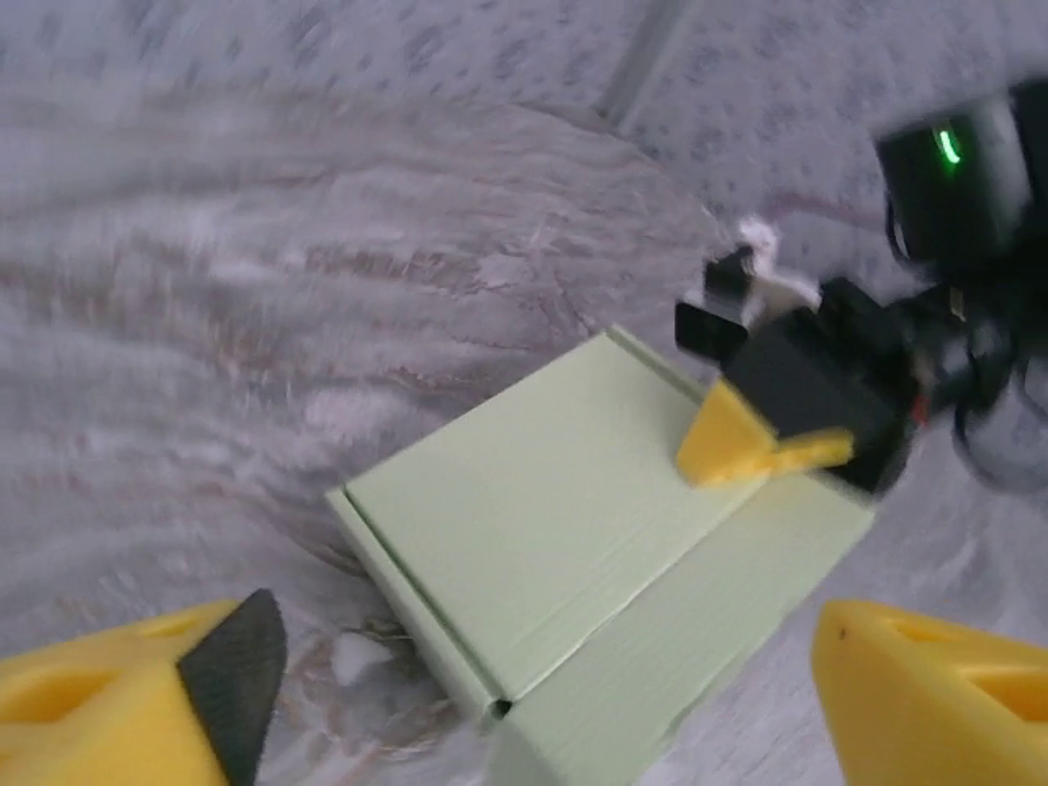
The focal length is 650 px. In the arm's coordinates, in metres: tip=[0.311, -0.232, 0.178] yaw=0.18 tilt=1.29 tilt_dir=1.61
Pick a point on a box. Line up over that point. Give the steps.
Box: at (565, 531)
Where the gripper would land: below the image
Gap right in the image ≈ 0.053 m
Gap up in the image ≈ 0.092 m
Image right, in the arm's axes = (cos(yaw), sin(yaw)) = (cos(0.18), sin(0.18)) = (0.984, 0.179)
Image up, in the arm's axes = (-sin(yaw), cos(yaw)) = (-0.179, 0.984)
Move = gap right × image right + gap up × image up = 0.053 × (0.984, 0.179) + 0.092 × (-0.179, 0.984) = (0.036, 0.100) m
Target = tip + move = (0.311, -0.232) + (0.036, 0.100) = (0.347, -0.132) m
Length of the move = √(0.036² + 0.100²) = 0.106 m
Already lined up (within 0.02 m)? 0.106 ≥ 0.02, so no
